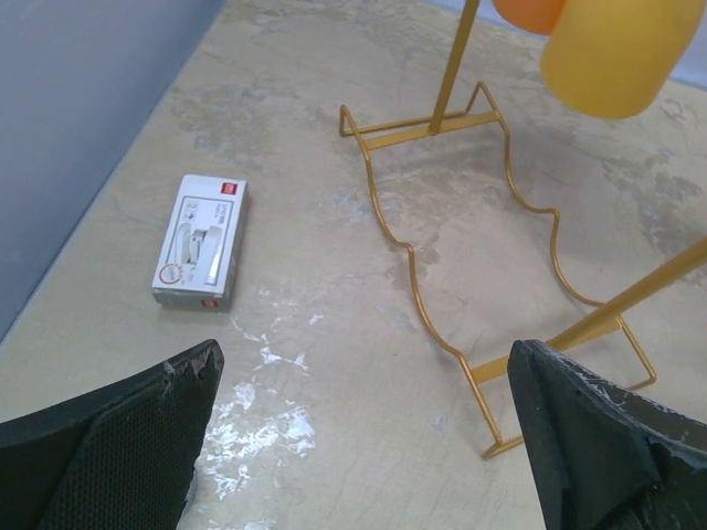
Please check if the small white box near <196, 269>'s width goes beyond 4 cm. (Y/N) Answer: Y
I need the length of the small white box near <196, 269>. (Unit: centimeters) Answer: About 11.4 cm, I think.
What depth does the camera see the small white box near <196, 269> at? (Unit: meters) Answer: Depth: 0.368 m.
